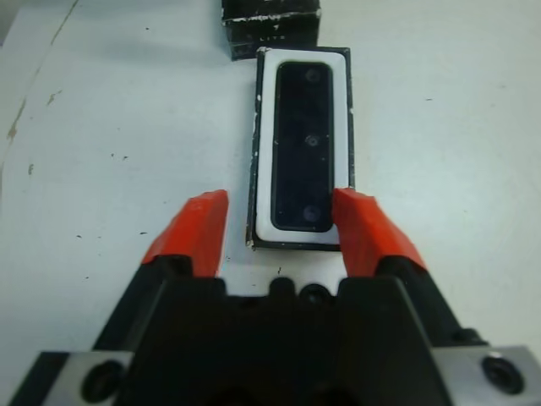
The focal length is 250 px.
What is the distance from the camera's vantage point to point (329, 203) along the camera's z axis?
114mm

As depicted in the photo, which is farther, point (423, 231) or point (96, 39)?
point (96, 39)

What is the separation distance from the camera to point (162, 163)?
0.143 metres

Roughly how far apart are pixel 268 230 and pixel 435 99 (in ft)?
0.401

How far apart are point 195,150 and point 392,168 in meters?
0.109

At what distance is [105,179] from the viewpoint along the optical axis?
0.468 ft

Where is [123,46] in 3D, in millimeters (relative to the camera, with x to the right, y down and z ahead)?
(-101, -112, 162)

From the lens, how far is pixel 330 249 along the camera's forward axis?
0.367 ft

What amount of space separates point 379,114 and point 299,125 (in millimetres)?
53

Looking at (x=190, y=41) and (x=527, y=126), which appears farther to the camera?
(x=190, y=41)

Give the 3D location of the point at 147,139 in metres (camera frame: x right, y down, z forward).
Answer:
(-0.076, -0.046, 0.147)

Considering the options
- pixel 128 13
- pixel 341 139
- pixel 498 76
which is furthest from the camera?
pixel 128 13

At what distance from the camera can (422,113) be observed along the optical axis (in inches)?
5.53

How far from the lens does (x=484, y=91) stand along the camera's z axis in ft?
0.461

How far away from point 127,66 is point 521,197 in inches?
9.37

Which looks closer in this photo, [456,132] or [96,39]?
[456,132]

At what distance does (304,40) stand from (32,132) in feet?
0.568

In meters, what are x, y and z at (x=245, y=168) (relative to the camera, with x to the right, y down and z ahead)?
(-0.018, -0.028, 0.140)

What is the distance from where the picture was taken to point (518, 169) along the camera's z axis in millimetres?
130

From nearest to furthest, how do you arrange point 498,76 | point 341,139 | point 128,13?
1. point 341,139
2. point 498,76
3. point 128,13

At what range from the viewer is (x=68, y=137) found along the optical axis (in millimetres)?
149

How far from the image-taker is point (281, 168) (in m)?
0.117

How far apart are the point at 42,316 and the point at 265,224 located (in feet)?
0.420
